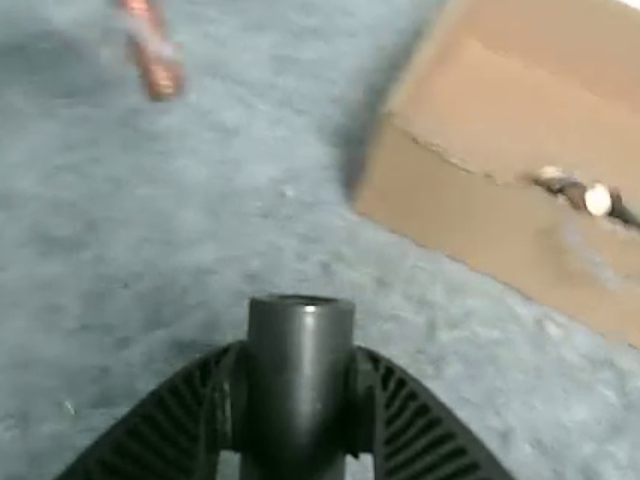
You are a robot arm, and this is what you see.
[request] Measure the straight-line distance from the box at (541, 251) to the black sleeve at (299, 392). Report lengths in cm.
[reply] 14.5 cm
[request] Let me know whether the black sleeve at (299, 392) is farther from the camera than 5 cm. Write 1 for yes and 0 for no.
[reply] 1
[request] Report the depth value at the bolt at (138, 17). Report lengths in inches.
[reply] 5.7 in
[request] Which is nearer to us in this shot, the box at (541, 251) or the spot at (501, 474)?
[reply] the spot at (501, 474)
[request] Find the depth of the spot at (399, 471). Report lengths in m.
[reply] 0.096 m
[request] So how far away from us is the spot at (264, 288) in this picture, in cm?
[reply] 23.2 cm
